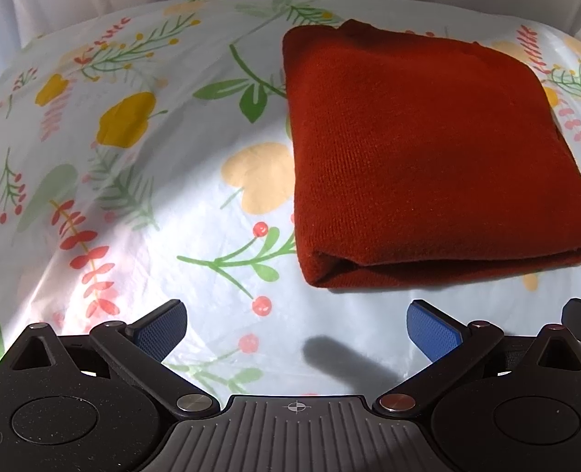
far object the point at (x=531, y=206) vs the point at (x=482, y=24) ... the point at (x=482, y=24)
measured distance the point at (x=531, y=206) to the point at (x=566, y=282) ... 8.1 cm
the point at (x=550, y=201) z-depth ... 17.6 cm
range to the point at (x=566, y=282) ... 19.5 cm
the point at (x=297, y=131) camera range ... 22.2 cm
